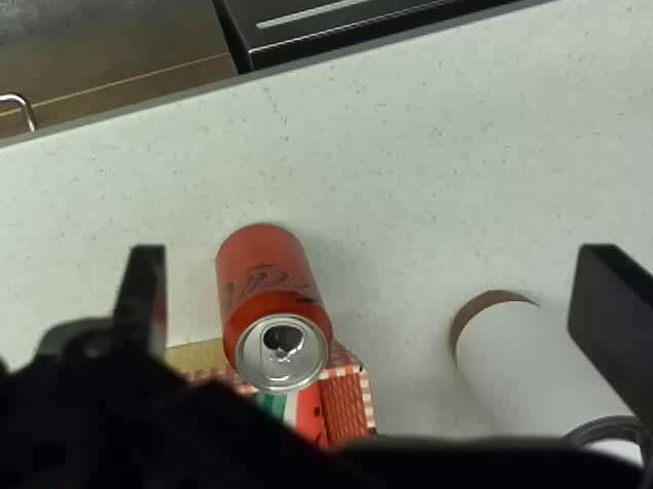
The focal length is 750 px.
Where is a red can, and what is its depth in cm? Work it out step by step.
Location: (270, 306)
Edge pixels: (223, 317), (319, 298)
Span in the image = √((319 - 223)² + (317 - 298)²) = 98 px
True span ≈ 6.0 cm
Distance = focal length · true span / span in the image = 750 · 6.0 / 98 = 45.9 cm
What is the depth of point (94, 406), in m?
0.105
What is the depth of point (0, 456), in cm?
10.6
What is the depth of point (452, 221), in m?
0.548
